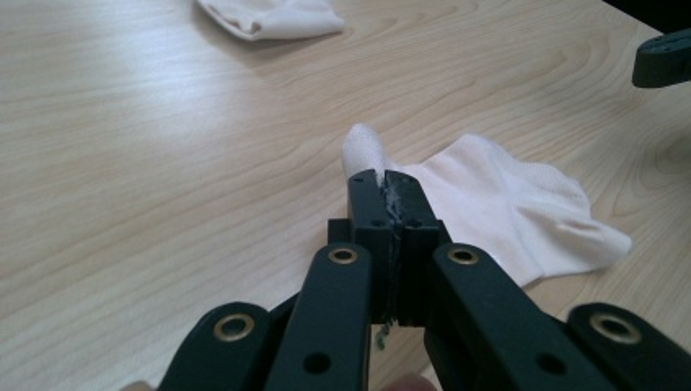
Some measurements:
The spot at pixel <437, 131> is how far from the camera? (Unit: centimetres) 22.1 centimeters
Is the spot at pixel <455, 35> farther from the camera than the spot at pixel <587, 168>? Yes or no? yes
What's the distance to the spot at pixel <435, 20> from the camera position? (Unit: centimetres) 32.1 centimeters
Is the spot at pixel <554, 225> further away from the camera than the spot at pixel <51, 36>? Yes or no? no
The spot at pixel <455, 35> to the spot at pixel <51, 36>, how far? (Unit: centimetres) 29.5 centimeters
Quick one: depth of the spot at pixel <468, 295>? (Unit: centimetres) 6.2 centimeters
